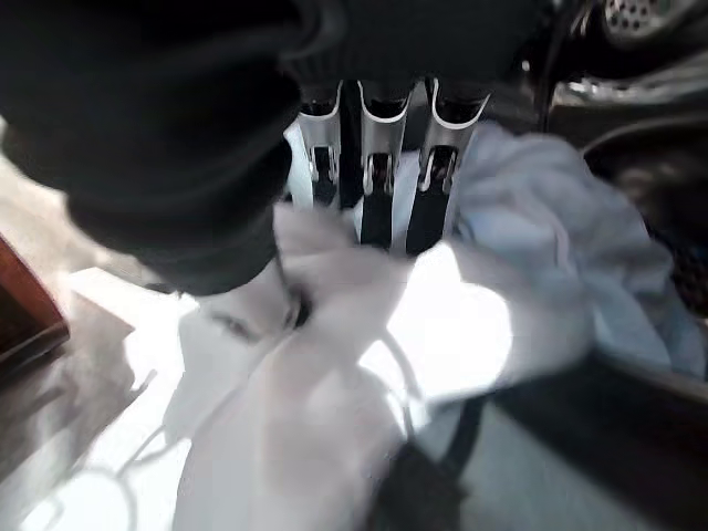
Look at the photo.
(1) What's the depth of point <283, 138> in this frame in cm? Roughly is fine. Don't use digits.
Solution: Eight centimetres.
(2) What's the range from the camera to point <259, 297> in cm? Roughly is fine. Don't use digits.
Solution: Eleven centimetres.
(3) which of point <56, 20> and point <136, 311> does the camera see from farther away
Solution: Point <136, 311>.
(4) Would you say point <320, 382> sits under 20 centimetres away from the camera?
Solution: Yes.
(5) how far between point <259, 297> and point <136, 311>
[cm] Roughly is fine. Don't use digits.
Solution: Sixty-three centimetres.
